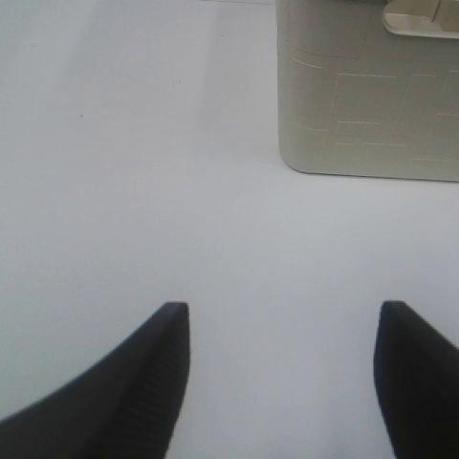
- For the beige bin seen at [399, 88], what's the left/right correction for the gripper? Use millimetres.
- 92 mm to the right
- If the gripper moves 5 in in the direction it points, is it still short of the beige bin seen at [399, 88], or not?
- yes
